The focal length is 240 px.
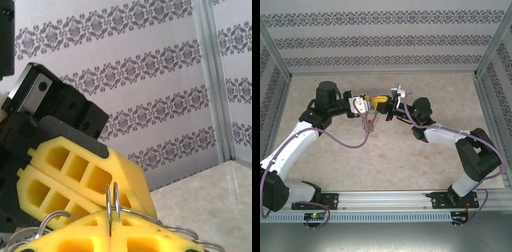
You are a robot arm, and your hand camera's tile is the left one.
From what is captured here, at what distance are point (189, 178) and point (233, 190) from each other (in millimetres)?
130

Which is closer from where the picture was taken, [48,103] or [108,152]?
[108,152]

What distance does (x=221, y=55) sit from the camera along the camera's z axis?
713 mm

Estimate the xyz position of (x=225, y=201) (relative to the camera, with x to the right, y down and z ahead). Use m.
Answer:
(0.229, 0.174, 0.565)

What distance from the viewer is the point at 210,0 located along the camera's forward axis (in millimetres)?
681

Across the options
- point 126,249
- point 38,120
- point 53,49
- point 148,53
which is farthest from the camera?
point 148,53

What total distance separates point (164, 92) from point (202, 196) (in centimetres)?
30.7

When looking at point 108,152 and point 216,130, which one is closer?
point 108,152

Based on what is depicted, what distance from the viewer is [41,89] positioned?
148 millimetres

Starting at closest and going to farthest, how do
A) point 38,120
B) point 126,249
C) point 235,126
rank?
point 126,249 < point 38,120 < point 235,126

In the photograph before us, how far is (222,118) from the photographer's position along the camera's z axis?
76.5cm

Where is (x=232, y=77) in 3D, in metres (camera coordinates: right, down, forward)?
(0.298, -0.138, 0.699)

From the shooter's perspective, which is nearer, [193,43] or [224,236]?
[224,236]

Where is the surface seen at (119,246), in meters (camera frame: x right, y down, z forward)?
(-0.002, 0.033, 0.064)

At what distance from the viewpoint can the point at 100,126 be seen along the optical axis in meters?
0.182

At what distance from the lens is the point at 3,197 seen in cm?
12.1

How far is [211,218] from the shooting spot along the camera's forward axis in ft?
1.703

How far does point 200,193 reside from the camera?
24.33 inches

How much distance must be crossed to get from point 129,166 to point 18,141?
2.38 inches

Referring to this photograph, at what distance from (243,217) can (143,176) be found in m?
0.470

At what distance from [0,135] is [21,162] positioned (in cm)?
2.0

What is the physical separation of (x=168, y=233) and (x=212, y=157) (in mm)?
786

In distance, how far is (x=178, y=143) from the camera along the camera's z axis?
76.0 cm
